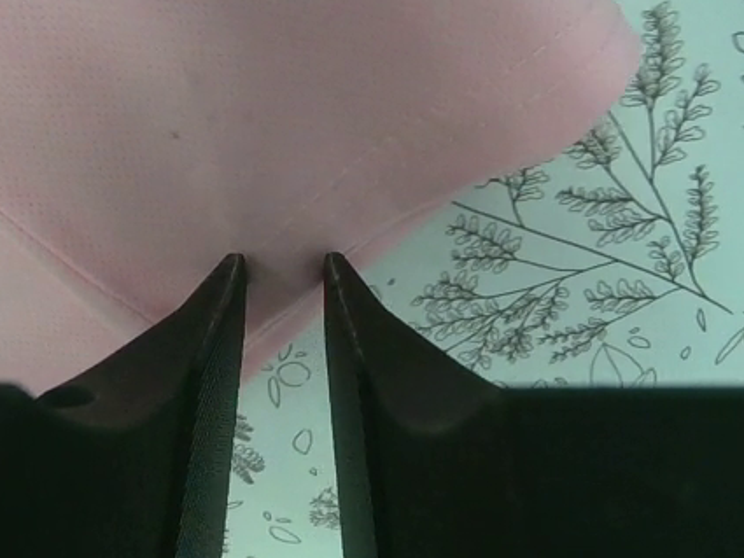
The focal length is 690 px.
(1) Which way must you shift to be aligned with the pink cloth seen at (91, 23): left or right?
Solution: left
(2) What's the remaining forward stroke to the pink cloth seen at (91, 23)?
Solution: That'd be 21 millimetres.
